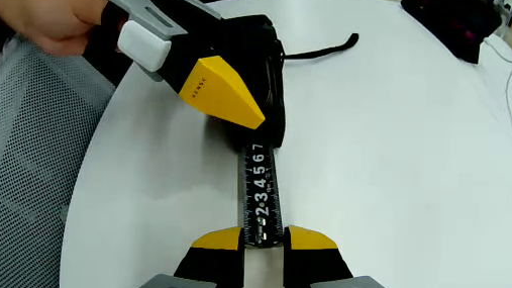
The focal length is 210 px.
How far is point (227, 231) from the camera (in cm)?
9.3
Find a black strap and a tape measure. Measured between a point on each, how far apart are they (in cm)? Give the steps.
Black strap: pixel (353, 39), depth ≈ 26.1 cm
Tape measure: pixel (259, 187), depth ≈ 12.5 cm
Offset across the image ≈ 19.6 cm
Depth offset = 26.1 - 12.5 = 13.6 cm
Straight-line distance = sqrt(offset across the image^2 + depth offset^2) = sqrt(19.6^2 + 13.6^2) = 23.9 cm
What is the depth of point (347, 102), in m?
0.201
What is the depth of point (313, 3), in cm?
36.5
